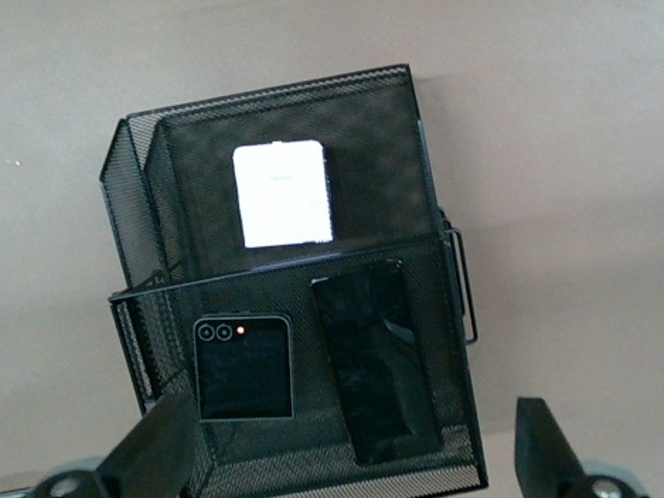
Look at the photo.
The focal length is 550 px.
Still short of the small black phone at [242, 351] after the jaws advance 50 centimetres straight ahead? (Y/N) N
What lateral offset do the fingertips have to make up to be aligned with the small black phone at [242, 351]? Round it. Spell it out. left: ten centimetres
